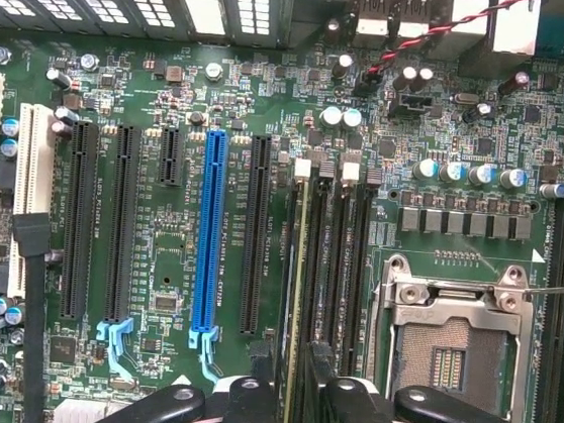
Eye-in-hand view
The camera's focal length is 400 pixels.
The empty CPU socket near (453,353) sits 18.7 centimetres from the camera.
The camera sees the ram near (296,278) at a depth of 18.3 centimetres.
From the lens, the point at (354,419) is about 8.5 centimetres away.
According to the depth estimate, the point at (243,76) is 18.7 centimetres from the camera.
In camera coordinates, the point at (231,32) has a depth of 17.6 centimetres.
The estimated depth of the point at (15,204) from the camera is 16.7 centimetres.
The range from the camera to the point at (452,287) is 18.6 centimetres.
